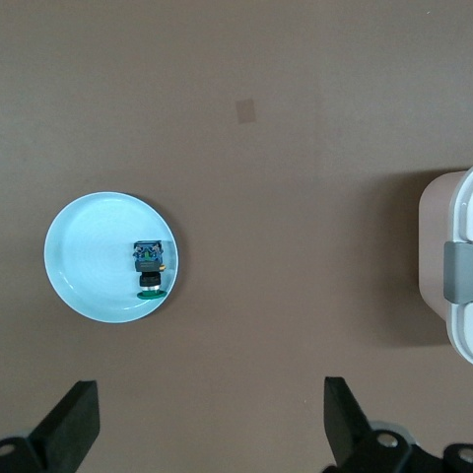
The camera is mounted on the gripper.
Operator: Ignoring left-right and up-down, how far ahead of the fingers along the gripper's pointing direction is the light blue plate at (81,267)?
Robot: 37.3 cm
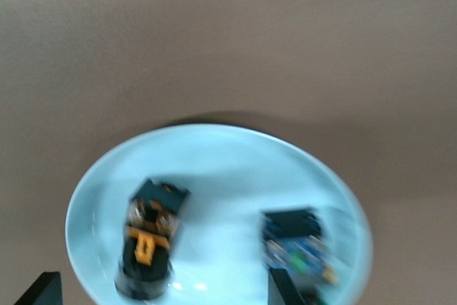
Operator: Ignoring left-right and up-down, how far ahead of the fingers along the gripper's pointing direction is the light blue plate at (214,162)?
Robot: 4.3 cm
